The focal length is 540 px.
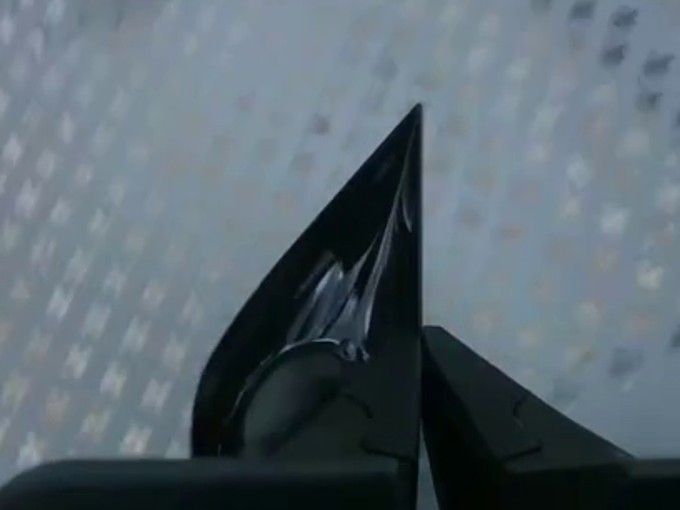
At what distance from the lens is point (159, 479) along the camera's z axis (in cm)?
3.6

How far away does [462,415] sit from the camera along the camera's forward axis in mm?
71

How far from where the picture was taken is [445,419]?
0.08 metres

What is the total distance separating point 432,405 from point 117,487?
59 mm

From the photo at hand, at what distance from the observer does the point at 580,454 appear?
57 mm

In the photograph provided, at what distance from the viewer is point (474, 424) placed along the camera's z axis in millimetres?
67

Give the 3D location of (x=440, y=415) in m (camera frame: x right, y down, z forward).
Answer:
(0.016, 0.025, 0.083)

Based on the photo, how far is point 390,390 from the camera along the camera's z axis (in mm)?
75

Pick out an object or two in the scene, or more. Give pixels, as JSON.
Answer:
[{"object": "glossy black mini plate", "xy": [335, 309]}]

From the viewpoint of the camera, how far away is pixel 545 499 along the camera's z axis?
0.05 meters

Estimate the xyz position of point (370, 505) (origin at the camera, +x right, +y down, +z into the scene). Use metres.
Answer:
(0.002, 0.017, 0.036)

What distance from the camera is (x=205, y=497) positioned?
0.04m
